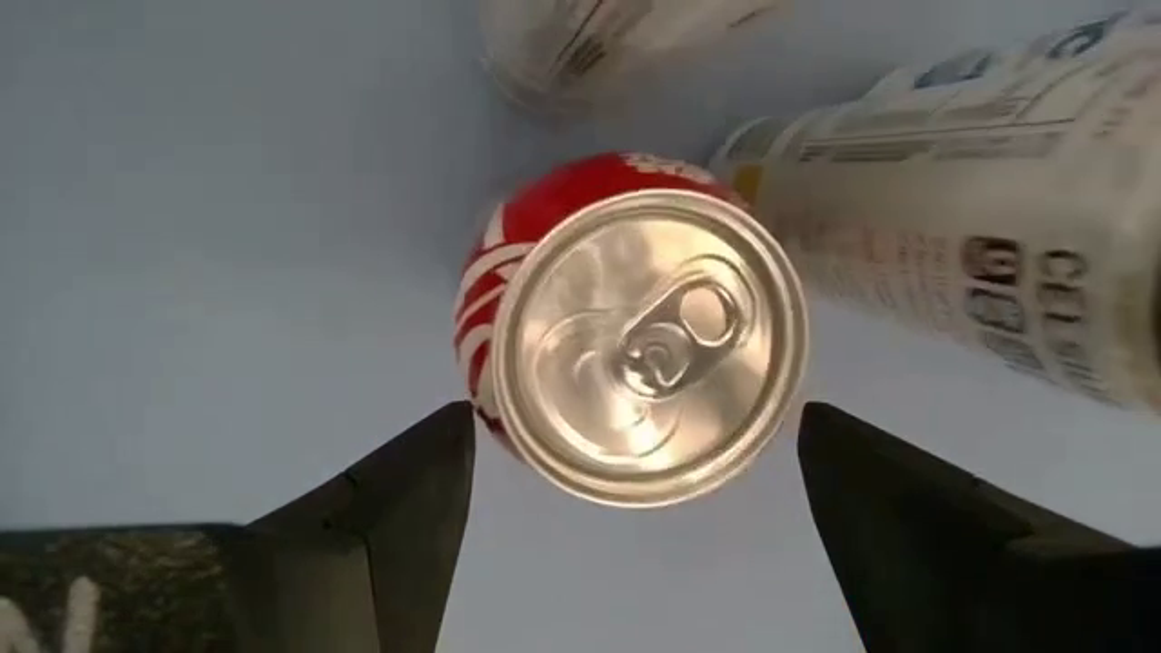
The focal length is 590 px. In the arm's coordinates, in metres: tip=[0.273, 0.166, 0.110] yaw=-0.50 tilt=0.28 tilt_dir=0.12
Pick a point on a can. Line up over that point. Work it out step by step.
Can: at (630, 305)
Spot straight below the gripper: (642, 431)
Offset right in the picture ≈ -0.004 m
Offset up in the picture ≈ 0.024 m
Picture right, in the arm's axes = (cos(yaw), sin(yaw)) = (cos(-0.50), sin(-0.50)) = (0.878, -0.479)
Picture up, in the arm's axes = (-sin(yaw), cos(yaw)) = (0.479, 0.878)
Move = offset right · picture right + offset up · picture up = -0.004 · (0.878, -0.479) + 0.024 · (0.479, 0.878) = (0.008, 0.023) m
Goal = tip + move = (0.273, 0.166) + (0.008, 0.023) = (0.281, 0.189) m
Distance to move = √(0.008² + 0.023²) = 0.024 m
Lined up already (within 0.02 m)? 0.024 ≥ 0.02, so no
